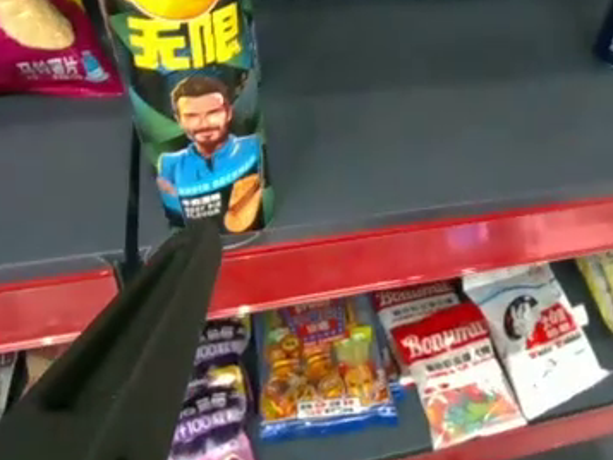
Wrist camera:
### Camera distance of the snack bags seen at (512, 333)? In centimeters, please. Roughly is fine. Just the number.
71

